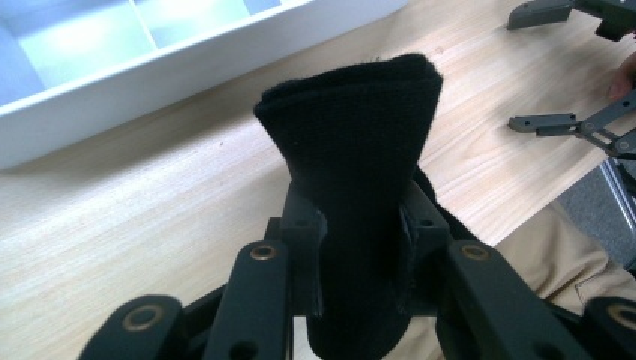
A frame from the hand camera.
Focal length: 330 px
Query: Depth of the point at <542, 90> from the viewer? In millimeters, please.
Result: About 272 millimetres.
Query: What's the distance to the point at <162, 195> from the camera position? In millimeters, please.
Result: About 189 millimetres.
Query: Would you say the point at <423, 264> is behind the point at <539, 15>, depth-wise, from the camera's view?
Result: No.
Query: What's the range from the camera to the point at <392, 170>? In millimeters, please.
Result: About 81 millimetres.
